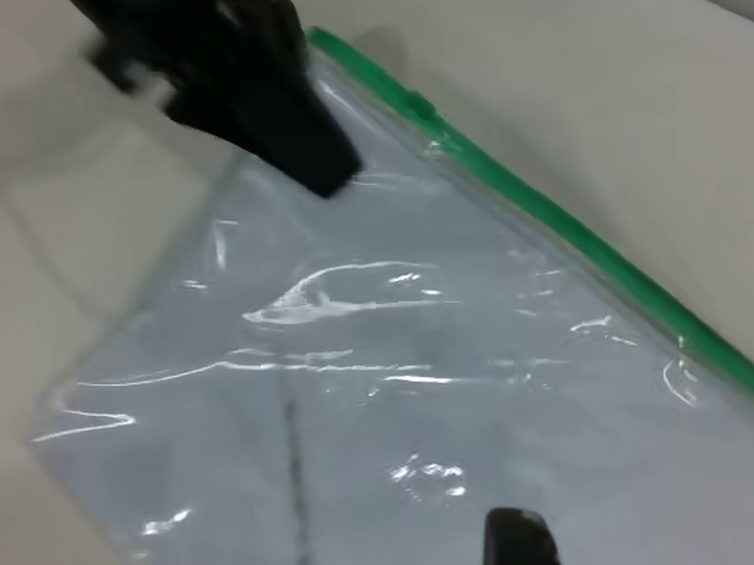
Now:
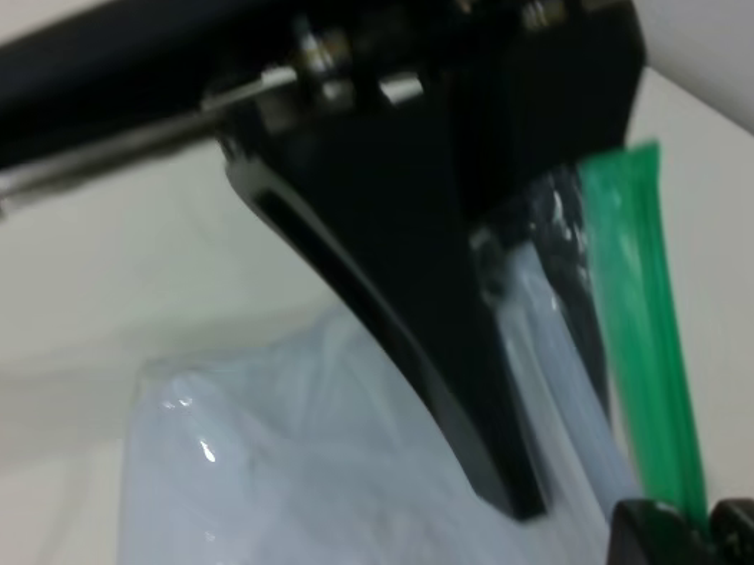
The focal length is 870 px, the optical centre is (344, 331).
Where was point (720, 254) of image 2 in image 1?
[552, 72]
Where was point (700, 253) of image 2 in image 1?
[536, 75]
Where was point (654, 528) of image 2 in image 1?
on the gripper
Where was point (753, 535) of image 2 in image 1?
on the gripper
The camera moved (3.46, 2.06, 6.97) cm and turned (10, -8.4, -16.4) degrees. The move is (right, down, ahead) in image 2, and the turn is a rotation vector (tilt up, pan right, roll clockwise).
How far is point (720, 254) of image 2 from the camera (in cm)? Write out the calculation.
Same point in image 1: (552, 72)
Lens distortion: small
Without the rotation = (552, 72) rotated by (-10, 8.4, 16.4) degrees = (729, 308)
Parallax in y = 308 − 254 = 54 px
Pixels from centre = 308 − 331 = -23 px
Depth = (focal length × move down − pixels from centre × move ahead) ÷ parallax = (870 × 2.06 − (-23) × 6.97) ÷ 54 = (1792.2 − (-160.31)) ÷ 54 = 1952.51 ÷ 54 = 36.2 cm
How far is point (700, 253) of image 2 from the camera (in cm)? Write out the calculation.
Same point in image 1: (536, 75)
Lens distortion: small
Without the rotation = (536, 75) rotated by (-10, 8.4, 16.4) degrees = (711, 307)
Parallax in y = 307 − 253 = 54 px
Pixels from centre = 307 − 331 = -24 px
Depth = (focal length × move down − pixels from centre × move ahead) ÷ parallax = (870 × 2.06 − (-24) × 6.97) ÷ 54 = (1792.2 − (-167.28)) ÷ 54 = 1959.48 ÷ 54 = 36.3 cm
